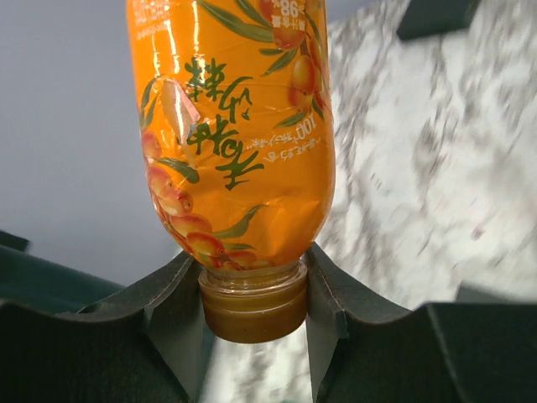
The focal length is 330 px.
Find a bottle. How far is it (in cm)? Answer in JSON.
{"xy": [232, 71], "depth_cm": 8.5}
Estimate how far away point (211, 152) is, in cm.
8.9
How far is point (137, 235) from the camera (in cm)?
68.0
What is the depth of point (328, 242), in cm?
47.2
